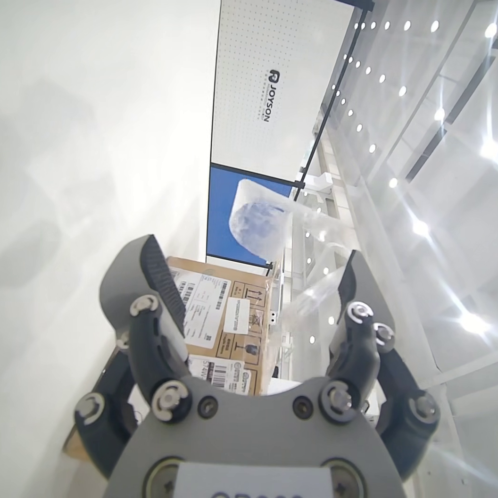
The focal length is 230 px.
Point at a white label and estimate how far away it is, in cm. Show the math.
Pixel: (237, 308)
Endpoints: (235, 333), (239, 298)
Apparent size = √((239 − 235)² + (333 − 298)²) = 35 px
Actual size ≈ 4.5 cm
Distance from the camera = focal length × actual size ÷ apparent size = 230 × 4.5 ÷ 35 = 29.6 cm
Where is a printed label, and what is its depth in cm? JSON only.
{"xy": [202, 293], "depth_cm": 28.9}
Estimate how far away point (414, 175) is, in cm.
506.0
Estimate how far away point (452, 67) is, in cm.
396.5
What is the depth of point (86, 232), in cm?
15.5
